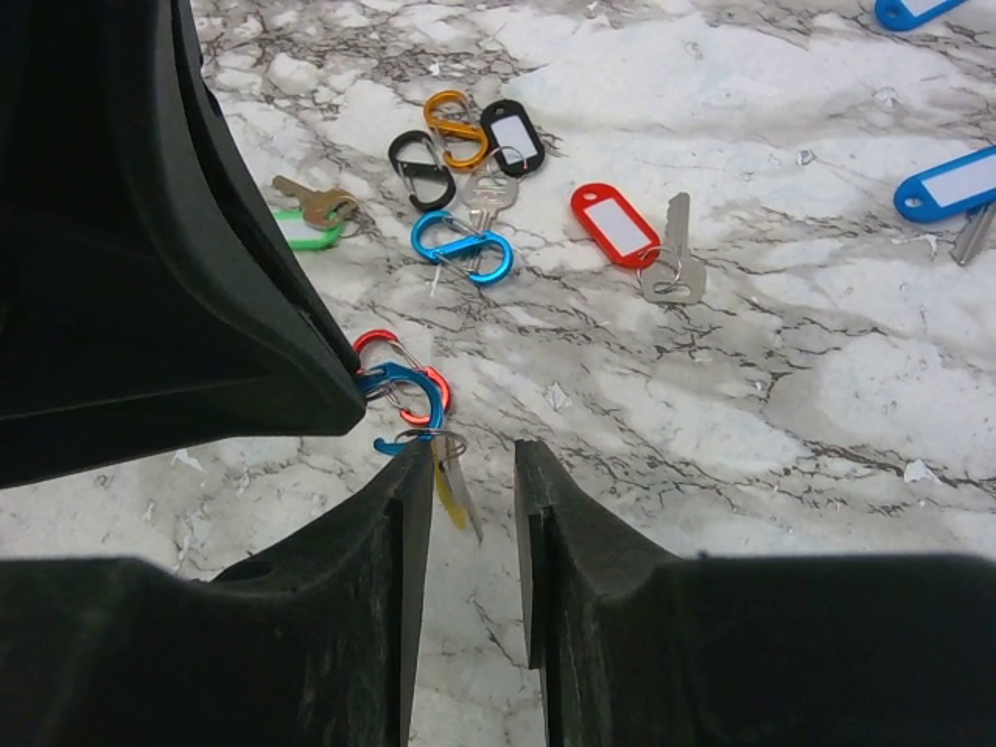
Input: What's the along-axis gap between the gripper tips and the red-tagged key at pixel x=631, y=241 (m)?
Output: 0.118 metres.
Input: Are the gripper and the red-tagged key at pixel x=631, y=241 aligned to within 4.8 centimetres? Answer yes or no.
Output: No.
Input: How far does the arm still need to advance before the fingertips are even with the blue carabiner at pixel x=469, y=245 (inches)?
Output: 5.0 inches.
